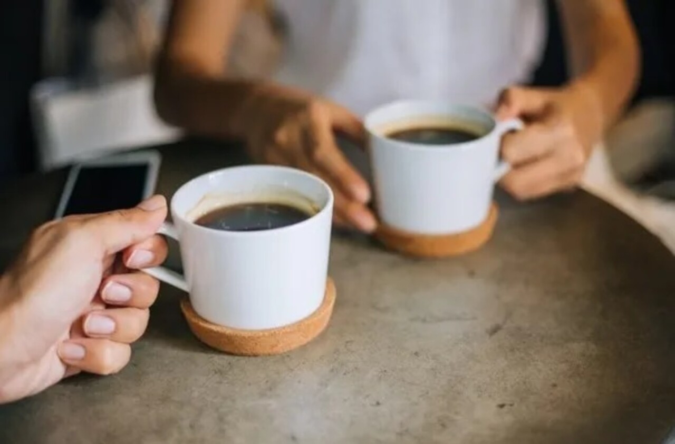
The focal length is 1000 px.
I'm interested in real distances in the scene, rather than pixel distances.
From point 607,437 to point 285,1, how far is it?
775 mm

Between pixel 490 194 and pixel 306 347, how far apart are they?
23cm

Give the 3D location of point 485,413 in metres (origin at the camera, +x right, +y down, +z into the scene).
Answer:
(0.09, 0.12, 0.64)

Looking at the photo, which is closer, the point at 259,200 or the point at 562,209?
the point at 259,200

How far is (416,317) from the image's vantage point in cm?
74

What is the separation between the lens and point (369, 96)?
1255 millimetres

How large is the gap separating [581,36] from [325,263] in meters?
0.58

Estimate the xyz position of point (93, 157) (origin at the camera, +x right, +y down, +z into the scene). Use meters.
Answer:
(-0.25, -0.07, 1.02)

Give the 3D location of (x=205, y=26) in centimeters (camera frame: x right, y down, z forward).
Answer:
(-15, -22, 114)

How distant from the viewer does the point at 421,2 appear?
1.19 metres

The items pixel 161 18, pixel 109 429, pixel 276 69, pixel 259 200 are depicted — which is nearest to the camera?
pixel 109 429

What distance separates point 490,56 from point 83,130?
2.81 ft

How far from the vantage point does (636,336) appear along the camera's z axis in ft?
2.35

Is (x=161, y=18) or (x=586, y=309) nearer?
(x=586, y=309)

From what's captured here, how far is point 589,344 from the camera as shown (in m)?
0.71

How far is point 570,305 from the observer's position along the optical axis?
0.76 m

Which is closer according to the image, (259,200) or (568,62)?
(259,200)

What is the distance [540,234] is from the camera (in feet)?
2.84

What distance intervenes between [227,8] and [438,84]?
0.28 metres

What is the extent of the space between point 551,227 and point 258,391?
339 millimetres

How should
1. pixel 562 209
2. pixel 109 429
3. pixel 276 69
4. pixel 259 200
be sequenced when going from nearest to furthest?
pixel 109 429, pixel 259 200, pixel 562 209, pixel 276 69

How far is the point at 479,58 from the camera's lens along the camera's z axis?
1254mm

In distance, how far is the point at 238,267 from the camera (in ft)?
2.17
